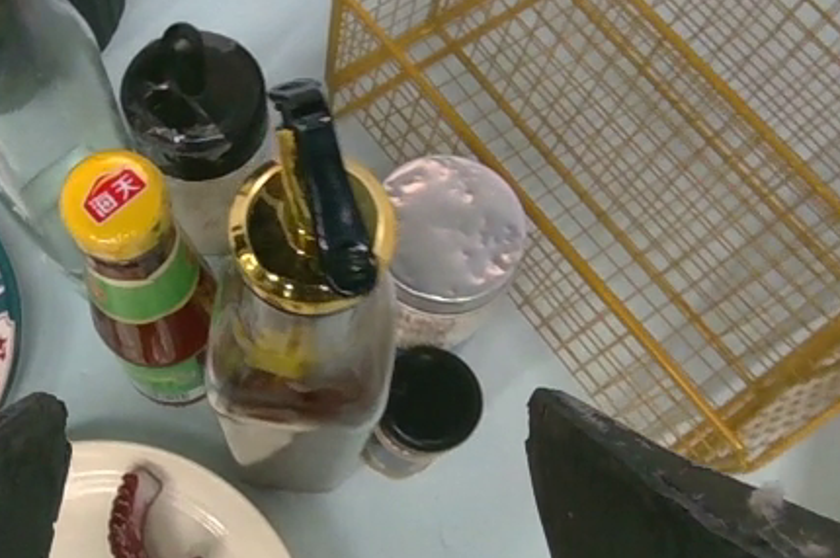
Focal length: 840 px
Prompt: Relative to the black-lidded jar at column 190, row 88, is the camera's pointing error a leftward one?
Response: no

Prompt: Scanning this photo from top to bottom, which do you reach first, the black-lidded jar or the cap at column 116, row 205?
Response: the black-lidded jar

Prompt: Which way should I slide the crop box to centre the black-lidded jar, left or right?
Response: left

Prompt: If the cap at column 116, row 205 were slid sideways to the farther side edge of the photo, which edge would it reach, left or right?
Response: right

